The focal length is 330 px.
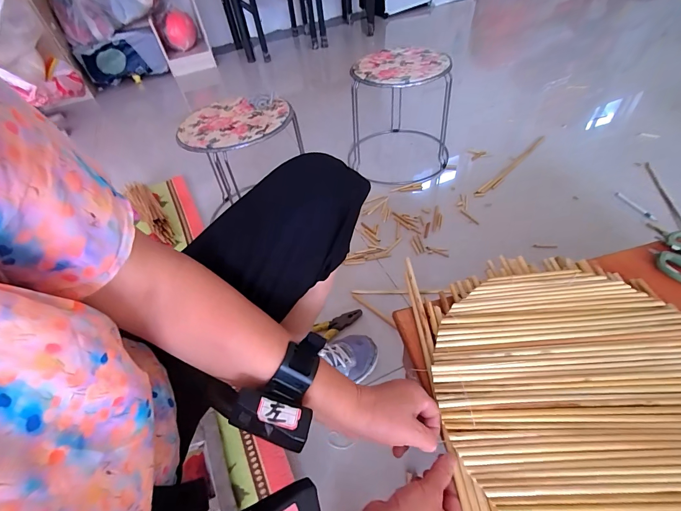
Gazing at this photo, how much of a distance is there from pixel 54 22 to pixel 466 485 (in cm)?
247.9

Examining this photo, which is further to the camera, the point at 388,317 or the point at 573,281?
the point at 388,317

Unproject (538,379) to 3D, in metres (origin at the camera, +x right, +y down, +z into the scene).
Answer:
(0.235, 0.147, 0.393)

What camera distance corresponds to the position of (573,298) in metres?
0.459

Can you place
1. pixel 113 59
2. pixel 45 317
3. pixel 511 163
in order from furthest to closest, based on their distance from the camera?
1. pixel 113 59
2. pixel 511 163
3. pixel 45 317

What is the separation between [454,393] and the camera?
1.288ft

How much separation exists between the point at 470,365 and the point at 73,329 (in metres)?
0.397

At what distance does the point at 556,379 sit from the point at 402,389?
0.621 ft

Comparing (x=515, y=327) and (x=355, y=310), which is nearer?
(x=515, y=327)

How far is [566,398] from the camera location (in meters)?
0.375

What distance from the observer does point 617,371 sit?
0.391m

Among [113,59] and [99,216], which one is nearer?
[99,216]

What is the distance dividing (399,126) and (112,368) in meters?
1.341

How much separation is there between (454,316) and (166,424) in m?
0.364

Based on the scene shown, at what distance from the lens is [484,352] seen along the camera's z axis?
16.62 inches

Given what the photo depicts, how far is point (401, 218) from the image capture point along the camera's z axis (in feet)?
3.224

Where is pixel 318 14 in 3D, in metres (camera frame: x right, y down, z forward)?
(-0.147, -1.643, 2.259)

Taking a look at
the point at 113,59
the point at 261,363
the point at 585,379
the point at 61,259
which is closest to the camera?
the point at 61,259

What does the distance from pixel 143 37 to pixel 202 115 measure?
4.987 ft

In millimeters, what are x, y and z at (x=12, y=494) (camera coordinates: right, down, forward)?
(-163, 119, 164)

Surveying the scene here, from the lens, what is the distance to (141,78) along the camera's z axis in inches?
77.89

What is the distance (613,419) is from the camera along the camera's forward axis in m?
0.356

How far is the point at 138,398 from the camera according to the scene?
0.245m
